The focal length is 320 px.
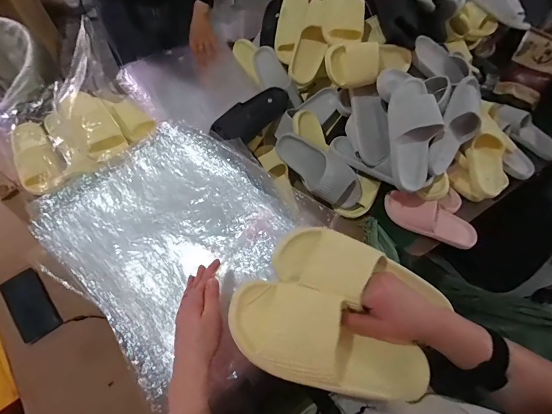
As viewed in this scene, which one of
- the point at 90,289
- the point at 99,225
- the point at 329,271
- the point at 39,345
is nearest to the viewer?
the point at 329,271

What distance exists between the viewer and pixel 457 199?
954 millimetres

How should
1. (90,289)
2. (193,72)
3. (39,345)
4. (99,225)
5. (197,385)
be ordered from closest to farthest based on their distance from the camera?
(197,385) → (90,289) → (99,225) → (39,345) → (193,72)

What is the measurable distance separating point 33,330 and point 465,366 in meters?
0.851

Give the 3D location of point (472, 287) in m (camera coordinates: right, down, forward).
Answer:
(0.669, 0.274, 1.094)

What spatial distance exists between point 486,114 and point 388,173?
15.65 inches

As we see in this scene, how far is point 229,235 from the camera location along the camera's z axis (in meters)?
0.582

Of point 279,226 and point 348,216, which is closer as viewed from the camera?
point 279,226

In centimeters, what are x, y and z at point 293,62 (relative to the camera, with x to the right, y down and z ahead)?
(5.2, -41.9, 92.9)

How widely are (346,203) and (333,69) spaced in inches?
14.01

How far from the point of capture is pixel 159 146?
64.8 cm

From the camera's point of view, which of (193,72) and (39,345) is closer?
(39,345)

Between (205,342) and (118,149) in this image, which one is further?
(118,149)

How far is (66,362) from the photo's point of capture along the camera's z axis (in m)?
0.704

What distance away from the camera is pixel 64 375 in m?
0.691

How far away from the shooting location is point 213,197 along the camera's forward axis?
617 mm

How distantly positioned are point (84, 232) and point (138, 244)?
9.4 centimetres

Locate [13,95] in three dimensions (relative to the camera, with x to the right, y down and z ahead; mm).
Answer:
(-826, -350, 1012)

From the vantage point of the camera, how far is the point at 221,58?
1121 millimetres

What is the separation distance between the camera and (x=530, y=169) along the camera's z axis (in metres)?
1.081

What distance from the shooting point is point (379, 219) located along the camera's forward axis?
91.8 cm

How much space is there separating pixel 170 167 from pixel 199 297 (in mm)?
292

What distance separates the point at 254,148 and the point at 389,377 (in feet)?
2.250
